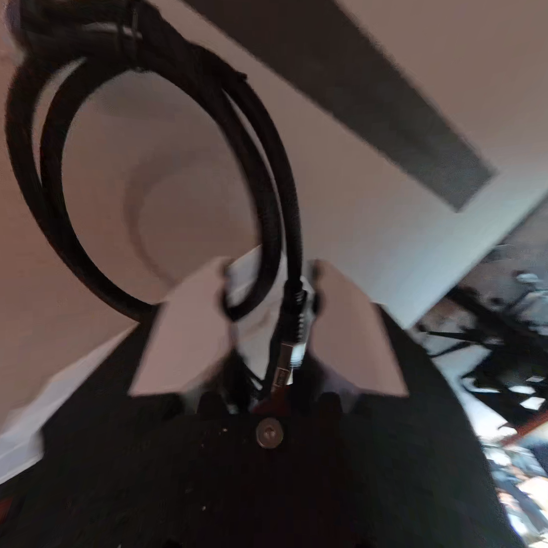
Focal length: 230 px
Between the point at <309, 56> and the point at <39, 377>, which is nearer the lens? The point at <309, 56>.
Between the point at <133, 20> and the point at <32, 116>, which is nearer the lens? The point at <133, 20>.
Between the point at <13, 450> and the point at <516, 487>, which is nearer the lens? The point at <13, 450>.
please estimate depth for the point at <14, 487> Roughly 0.291 m.
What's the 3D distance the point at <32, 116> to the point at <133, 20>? Roughly 0.083 m.
